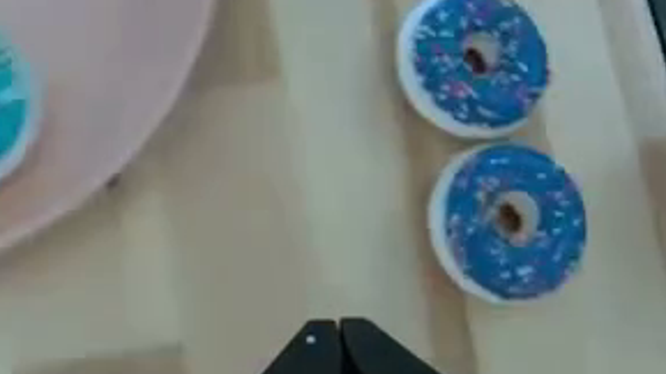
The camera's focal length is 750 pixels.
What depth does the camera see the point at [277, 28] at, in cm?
about 24.0 centimeters
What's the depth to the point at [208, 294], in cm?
about 21.3 centimeters
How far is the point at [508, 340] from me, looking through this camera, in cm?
about 23.5 centimeters
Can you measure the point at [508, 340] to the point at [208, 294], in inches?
about 3.7 inches
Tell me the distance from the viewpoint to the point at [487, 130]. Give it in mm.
about 238 millimeters
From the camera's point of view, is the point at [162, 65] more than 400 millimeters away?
no
